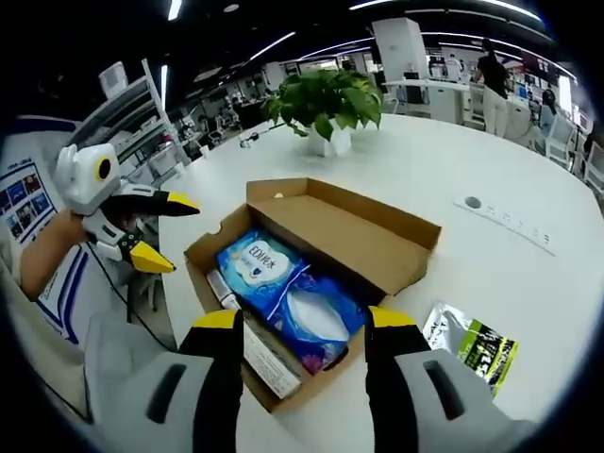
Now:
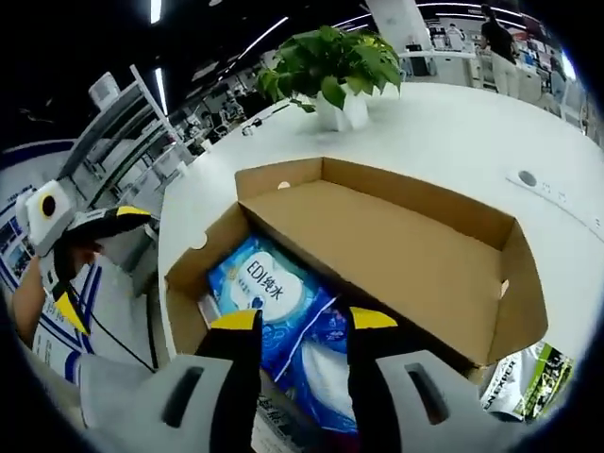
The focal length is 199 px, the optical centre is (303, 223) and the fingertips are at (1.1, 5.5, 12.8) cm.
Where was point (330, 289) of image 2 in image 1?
[307, 260]
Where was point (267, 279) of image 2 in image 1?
[264, 257]
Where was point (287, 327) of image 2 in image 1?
[277, 286]
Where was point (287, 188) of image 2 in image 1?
[281, 198]
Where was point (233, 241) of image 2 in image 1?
[239, 231]
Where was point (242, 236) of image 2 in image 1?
[245, 229]
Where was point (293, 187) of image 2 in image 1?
[286, 197]
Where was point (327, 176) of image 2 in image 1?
[310, 192]
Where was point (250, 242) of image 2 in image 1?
[251, 234]
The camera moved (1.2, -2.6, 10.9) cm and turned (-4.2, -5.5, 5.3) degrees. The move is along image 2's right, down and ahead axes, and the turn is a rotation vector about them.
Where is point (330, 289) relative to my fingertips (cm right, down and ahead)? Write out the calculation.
Match in image 1: (307, 260)
Lens distortion: small
Corrected for the turn = (307, 260) rotated by (4.2, 5.5, -5.3) degrees = (329, 244)
Parallax in y = 244 - 289 = -45 px
Pixels from centre = 244 - 223 = 21 px
Depth = (focal length * move down - pixels from centre * move ahead) / parallax = (199 * (-2.6) - 21 * 10.9) / (-45) = (-517.4 - 228.9) / (-45) = -746.3 / (-45) = 16.6 cm
Right of the camera ≈ 2.4 cm
Down from the camera ≈ 5.7 cm
Offset = (right, down, depth) - fingertips = (2.4, 5.7, 16.6) - (1.1, 5.5, 12.8) = (1.3, 0.2, 3.8) cm
If I closed now, would that point be between the fingertips? no
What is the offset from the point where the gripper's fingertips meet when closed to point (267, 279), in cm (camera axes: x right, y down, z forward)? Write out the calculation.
Match in image 1: (264, 257)
Lens distortion: small
Corrected for the turn = (264, 257) rotated by (4.2, 5.5, -5.3) degrees = (286, 244)
Parallax in y = 244 - 279 = -35 px
Pixels from centre = 244 - 223 = 21 px
Depth = (focal length * move down - pixels from centre * move ahead) / parallax = (199 * (-2.6) - 21 * 10.9) / (-35) = (-517.4 - 228.9) / (-35) = -746.3 / (-35) = 21.3 cm
Right of the camera ≈ -3.9 cm
Down from the camera ≈ 6.3 cm
Offset = (right, down, depth) - fingertips = (-3.9, 6.3, 21.3) - (1.1, 5.5, 12.8) = (-5.0, 0.8, 8.5) cm
If I closed now, would that point be between the fingertips? no
